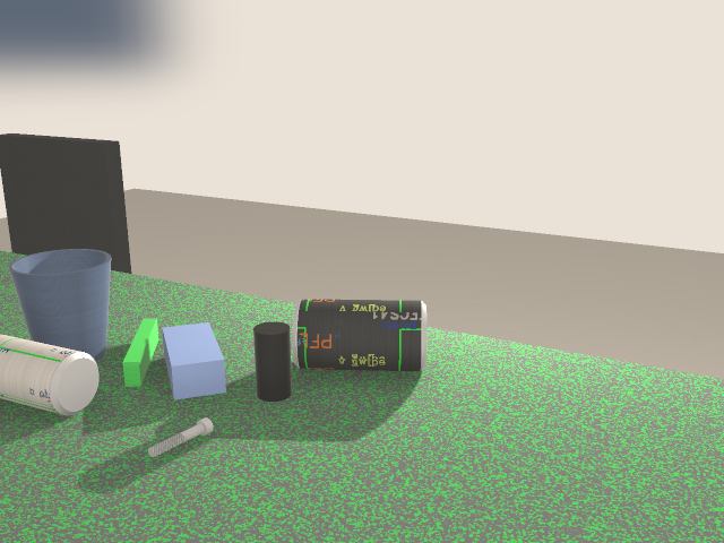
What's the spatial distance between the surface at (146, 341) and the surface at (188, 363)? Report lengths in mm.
91mm.
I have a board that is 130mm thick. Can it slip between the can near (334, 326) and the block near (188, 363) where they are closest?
No.
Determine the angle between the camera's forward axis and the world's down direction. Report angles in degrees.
73 deg.
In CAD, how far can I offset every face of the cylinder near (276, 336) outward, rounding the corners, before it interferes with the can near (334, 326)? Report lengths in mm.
17mm.
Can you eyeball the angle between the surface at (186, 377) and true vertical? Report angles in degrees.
0 deg.
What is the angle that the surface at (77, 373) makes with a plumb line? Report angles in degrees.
0 deg.
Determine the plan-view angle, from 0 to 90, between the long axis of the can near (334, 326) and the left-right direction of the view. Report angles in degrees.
3 deg.
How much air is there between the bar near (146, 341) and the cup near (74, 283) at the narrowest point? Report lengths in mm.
30mm.
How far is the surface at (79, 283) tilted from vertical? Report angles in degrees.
8 deg.
